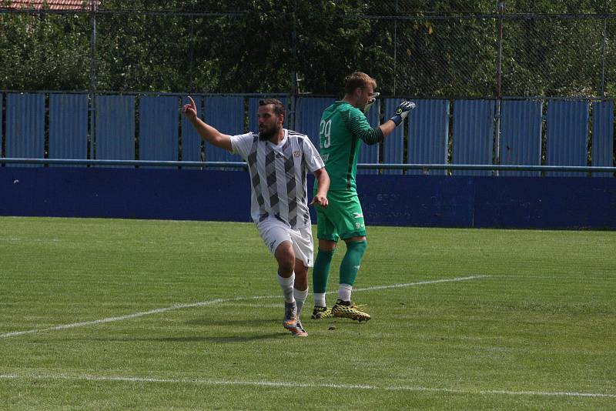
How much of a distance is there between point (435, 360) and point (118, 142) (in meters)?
40.7

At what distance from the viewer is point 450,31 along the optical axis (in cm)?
5237

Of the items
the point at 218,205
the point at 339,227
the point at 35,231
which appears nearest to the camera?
the point at 339,227

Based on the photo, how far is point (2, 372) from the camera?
1296 centimetres

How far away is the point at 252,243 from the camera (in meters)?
35.3

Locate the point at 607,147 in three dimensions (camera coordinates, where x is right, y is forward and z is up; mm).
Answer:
(6546, 51875, 1269)

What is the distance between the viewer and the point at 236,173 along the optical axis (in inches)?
1844

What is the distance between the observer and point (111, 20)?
55.5m

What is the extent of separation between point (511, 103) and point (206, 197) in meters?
8.39

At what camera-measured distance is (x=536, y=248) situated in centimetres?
3547

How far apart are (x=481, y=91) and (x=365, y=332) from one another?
3579cm

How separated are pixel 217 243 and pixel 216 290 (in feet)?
41.5

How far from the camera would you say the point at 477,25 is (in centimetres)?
5206

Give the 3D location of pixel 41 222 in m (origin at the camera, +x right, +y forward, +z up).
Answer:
(-4.94, 44.16, -0.32)

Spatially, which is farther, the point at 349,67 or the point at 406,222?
the point at 349,67

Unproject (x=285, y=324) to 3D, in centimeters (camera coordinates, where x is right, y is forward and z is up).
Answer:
(-16, 1641, -82)

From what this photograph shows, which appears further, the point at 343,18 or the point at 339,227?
the point at 343,18

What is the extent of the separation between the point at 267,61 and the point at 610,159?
8.21 meters

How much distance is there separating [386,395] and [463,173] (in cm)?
3885

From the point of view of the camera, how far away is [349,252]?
750 inches

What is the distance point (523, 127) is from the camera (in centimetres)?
5206

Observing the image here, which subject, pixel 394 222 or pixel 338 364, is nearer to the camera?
pixel 338 364

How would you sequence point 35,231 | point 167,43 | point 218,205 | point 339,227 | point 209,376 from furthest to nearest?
point 167,43 > point 218,205 > point 35,231 > point 339,227 > point 209,376
